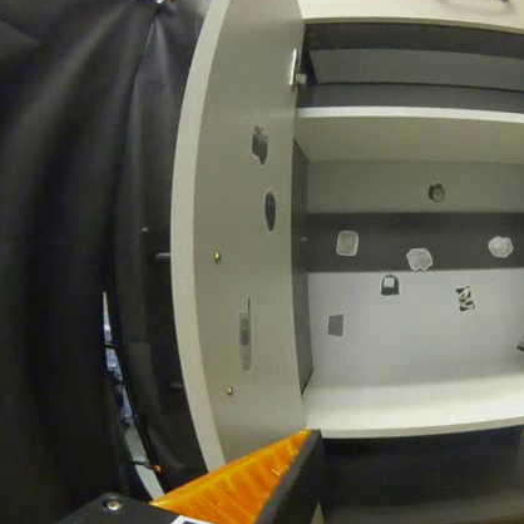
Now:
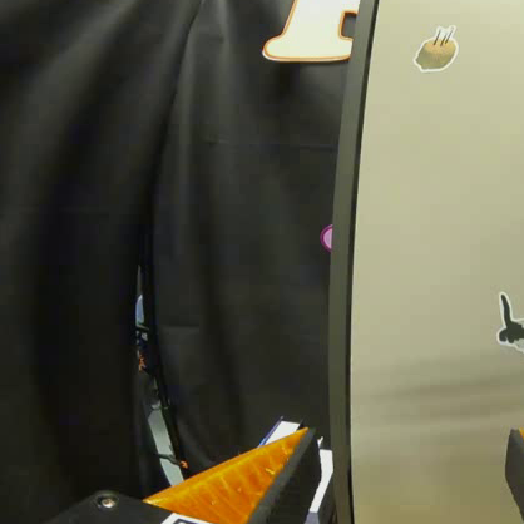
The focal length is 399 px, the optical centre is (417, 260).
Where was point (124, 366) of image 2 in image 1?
[99, 382]
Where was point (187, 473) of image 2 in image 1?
[164, 475]
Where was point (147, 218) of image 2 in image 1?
[109, 248]
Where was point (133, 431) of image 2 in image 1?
[110, 440]
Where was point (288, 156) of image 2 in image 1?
hidden
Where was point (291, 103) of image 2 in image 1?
hidden
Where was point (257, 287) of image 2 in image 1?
hidden
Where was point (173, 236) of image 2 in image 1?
[132, 263]
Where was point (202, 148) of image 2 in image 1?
[152, 185]
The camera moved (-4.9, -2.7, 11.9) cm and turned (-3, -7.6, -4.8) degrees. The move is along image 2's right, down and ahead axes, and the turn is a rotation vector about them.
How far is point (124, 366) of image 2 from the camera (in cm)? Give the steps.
Same point in image 1: (99, 382)
Lens distortion: too large to triangulate
Estimated depth ≈ 54.8 cm
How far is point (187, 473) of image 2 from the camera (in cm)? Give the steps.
Same point in image 1: (164, 475)
Lens distortion: too large to triangulate
Estimated depth ≈ 64.9 cm
